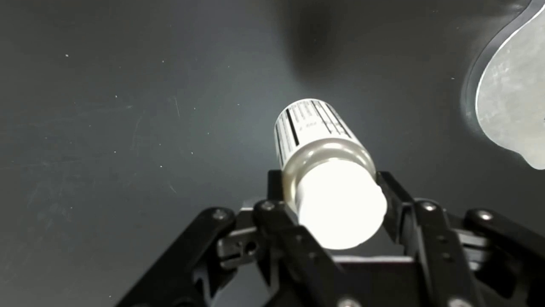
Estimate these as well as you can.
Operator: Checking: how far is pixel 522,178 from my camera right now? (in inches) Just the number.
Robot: 14
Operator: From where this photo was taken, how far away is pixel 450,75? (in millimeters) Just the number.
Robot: 313
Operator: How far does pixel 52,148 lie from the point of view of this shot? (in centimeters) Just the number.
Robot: 38
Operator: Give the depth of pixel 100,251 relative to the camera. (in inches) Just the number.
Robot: 18
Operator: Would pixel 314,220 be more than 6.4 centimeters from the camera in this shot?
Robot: Yes.
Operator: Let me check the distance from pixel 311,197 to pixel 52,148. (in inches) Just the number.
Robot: 15
